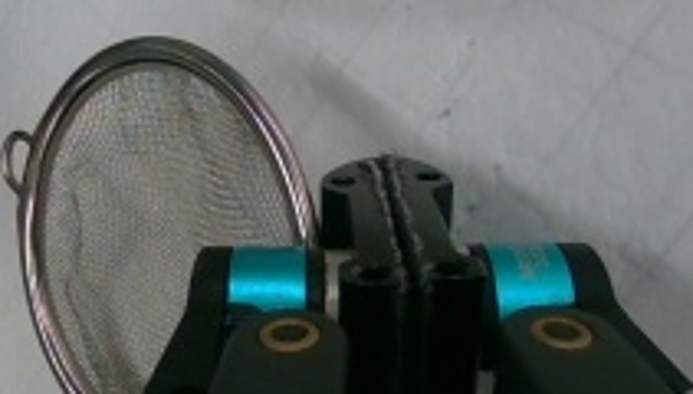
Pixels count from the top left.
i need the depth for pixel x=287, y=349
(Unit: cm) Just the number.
6.6
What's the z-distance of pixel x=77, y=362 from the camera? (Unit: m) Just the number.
0.131
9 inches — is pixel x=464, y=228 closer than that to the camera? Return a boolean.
True
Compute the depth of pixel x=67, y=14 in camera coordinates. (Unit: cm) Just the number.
16.7
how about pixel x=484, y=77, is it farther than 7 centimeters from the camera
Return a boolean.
True
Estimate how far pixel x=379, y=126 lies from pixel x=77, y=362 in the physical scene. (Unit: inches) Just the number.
2.8
